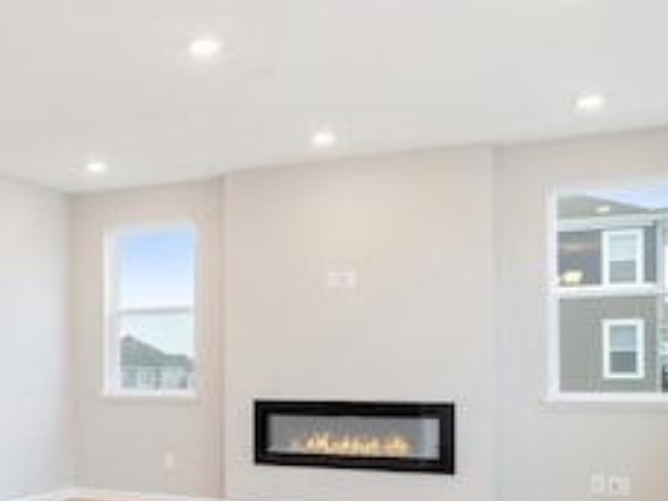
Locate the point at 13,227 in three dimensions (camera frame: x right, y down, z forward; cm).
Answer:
(-255, -20, 685)

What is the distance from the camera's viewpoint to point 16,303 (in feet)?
22.3

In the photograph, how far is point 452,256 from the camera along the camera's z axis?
21.6ft

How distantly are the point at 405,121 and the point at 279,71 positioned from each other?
135cm

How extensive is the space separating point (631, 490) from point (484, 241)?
190 centimetres

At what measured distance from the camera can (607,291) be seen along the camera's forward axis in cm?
656

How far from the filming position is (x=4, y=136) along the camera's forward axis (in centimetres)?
571

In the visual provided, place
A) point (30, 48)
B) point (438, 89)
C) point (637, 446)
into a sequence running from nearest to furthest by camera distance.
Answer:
point (30, 48)
point (438, 89)
point (637, 446)

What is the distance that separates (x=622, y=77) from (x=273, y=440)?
11.1 feet

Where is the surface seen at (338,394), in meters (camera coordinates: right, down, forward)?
(0.01, 1.07, 6.68)

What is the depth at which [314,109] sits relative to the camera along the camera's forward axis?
5.57 metres

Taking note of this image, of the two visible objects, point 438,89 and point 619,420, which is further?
point 619,420

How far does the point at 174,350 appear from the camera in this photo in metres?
7.46

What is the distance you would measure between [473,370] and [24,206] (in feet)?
12.1

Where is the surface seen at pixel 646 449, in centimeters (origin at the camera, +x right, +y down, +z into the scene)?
(197, 133, 628)

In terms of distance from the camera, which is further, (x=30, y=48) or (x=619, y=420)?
(x=619, y=420)

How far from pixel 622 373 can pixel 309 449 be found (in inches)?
85.7

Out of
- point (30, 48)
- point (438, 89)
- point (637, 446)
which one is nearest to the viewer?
point (30, 48)

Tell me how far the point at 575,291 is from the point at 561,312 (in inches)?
6.5

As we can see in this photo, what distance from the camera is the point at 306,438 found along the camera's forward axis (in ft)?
22.2

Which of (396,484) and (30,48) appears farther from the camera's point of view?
(396,484)

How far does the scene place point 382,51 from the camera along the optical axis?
15.2ft

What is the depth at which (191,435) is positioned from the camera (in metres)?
7.20
